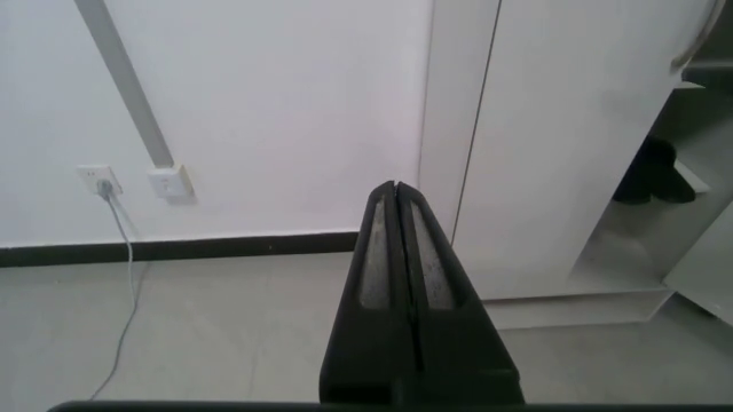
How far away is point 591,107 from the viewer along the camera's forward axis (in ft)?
1.72

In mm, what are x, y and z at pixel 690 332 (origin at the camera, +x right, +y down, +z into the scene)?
(851, 317, 954)

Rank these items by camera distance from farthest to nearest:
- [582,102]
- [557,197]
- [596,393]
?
1. [596,393]
2. [557,197]
3. [582,102]

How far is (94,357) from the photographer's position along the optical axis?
87.4 centimetres

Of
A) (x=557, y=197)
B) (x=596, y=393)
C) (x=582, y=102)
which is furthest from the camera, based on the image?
(x=596, y=393)

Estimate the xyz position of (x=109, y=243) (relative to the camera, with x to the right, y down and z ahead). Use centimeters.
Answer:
(-69.2, 9.0, 101.4)

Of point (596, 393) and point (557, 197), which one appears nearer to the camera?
point (557, 197)

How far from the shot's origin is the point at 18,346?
890mm

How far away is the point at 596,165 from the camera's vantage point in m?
0.59

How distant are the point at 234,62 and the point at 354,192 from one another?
16.04 inches

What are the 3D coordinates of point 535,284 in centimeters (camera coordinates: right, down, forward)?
(37.9, 16.2, 81.4)

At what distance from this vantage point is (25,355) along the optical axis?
0.88 meters

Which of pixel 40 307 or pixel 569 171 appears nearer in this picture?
pixel 569 171

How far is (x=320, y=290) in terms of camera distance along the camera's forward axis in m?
1.00

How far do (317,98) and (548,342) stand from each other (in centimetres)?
81.2

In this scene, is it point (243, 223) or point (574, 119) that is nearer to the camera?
point (574, 119)

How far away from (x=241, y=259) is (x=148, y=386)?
370mm

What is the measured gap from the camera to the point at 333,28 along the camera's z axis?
717mm

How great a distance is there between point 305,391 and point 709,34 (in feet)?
3.02

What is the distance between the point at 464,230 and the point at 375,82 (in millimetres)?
362

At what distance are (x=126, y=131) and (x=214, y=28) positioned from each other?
0.31m

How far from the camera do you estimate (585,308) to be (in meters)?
0.97

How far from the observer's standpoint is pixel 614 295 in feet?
3.20
